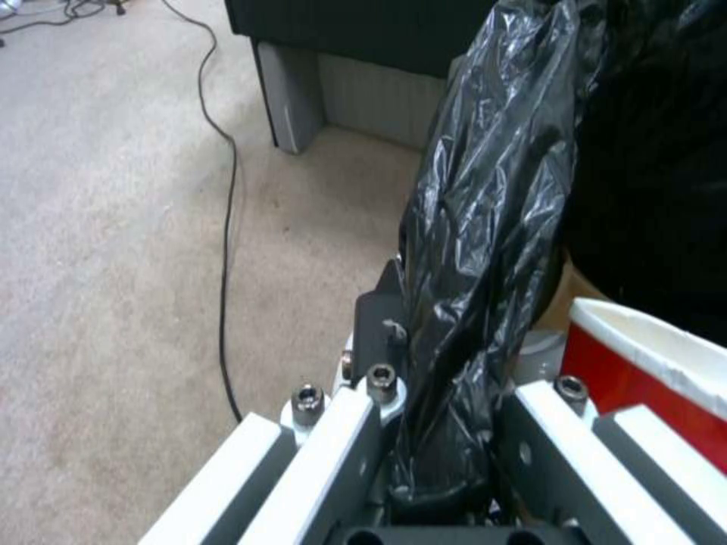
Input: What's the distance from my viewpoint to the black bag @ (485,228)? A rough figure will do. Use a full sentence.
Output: The distance from the camera to the black bag @ (485,228) is 11 cm.
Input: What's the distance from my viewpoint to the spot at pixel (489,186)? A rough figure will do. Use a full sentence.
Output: The distance from the camera to the spot at pixel (489,186) is 11 cm.
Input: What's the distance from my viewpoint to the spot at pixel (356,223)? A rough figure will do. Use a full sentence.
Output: The distance from the camera to the spot at pixel (356,223) is 68 cm.
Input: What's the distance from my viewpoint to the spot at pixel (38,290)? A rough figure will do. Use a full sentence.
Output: The distance from the camera to the spot at pixel (38,290) is 64 cm.
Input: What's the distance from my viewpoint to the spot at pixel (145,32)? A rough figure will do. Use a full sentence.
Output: The distance from the camera to the spot at pixel (145,32) is 134 cm.
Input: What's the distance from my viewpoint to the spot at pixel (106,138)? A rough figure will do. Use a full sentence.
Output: The distance from the camera to the spot at pixel (106,138) is 93 cm.
